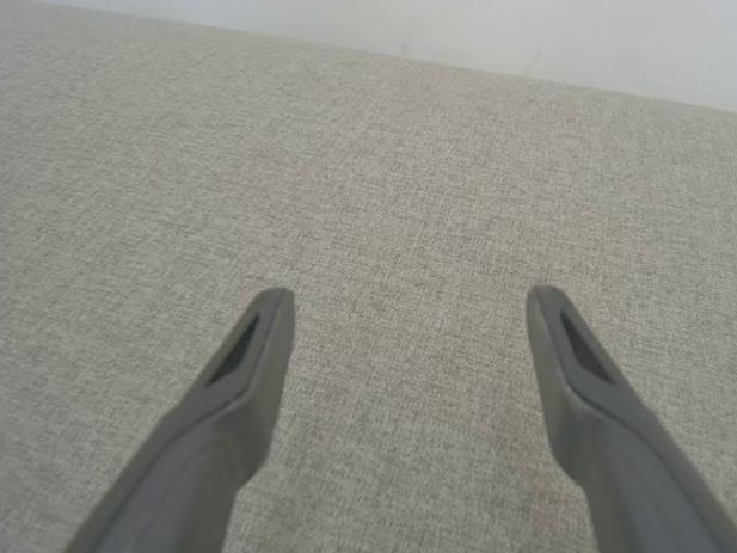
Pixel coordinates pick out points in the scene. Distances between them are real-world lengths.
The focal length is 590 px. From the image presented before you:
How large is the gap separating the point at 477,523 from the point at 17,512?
0.099m

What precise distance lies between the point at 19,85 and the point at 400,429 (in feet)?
0.755

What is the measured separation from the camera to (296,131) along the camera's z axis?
0.234m

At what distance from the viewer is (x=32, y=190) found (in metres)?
0.206

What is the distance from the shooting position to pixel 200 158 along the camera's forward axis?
0.219 metres

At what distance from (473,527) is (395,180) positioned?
0.121m

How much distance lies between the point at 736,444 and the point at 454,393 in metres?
0.071

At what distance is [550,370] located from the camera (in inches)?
3.45

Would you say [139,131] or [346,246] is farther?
[139,131]

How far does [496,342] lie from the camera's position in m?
0.159

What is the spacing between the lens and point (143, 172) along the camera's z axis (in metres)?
0.213

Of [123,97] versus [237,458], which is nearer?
[237,458]

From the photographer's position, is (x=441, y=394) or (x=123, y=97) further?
(x=123, y=97)

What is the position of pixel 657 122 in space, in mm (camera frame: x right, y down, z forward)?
(133, -71, 255)

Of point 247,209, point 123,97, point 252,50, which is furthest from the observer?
point 252,50

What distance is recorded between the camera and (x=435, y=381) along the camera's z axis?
15.1 centimetres

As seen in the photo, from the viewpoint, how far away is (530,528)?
12.7cm

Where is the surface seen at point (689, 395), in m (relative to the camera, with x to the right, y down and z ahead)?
(0.084, 0.032, 0.147)

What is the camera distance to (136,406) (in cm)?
14.9

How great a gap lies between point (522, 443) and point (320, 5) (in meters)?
0.406

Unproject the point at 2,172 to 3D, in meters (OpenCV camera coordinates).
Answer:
(-0.127, -0.037, 0.213)

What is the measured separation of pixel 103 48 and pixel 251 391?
0.896 feet

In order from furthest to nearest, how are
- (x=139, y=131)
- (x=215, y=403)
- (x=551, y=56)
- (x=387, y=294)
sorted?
(x=551, y=56) > (x=139, y=131) > (x=387, y=294) > (x=215, y=403)
